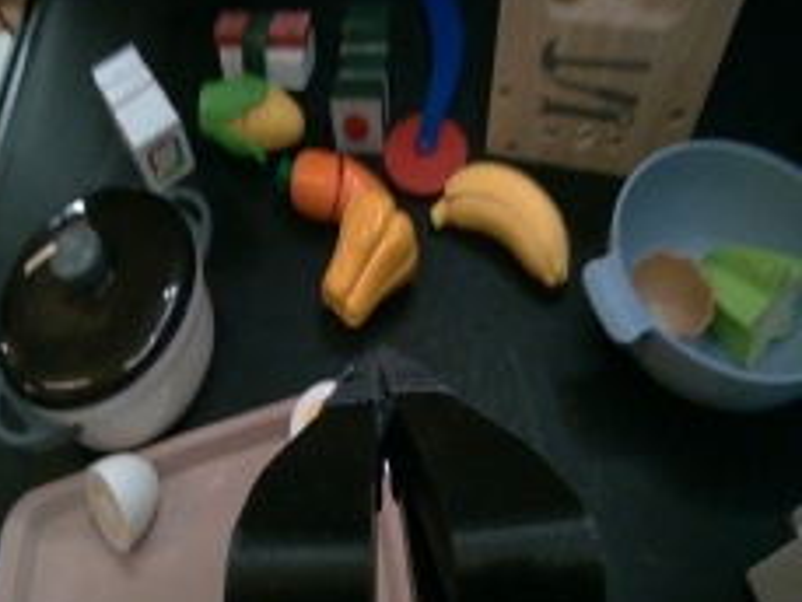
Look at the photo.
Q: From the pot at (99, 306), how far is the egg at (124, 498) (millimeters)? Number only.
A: 76
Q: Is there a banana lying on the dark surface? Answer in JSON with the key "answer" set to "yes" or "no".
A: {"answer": "yes"}
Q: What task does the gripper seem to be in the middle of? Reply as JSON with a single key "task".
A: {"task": "picking up or placing a toy egg half at the pink tray"}
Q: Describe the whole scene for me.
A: A black gripper reaches over a dark surface scattered with toy food, including a banana, a corn cob and an orange pepper-like piece. A lidded pot stands on the left, a blue bowl holding a brown shell-like piece and a green piece is on the right, and a pink tray is at the lower left. Small boxes, a red and blue utensil and a wooden board with tool pictures sit toward the back.
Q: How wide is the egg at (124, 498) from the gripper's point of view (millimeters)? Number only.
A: 36
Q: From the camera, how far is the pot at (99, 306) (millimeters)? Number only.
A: 287
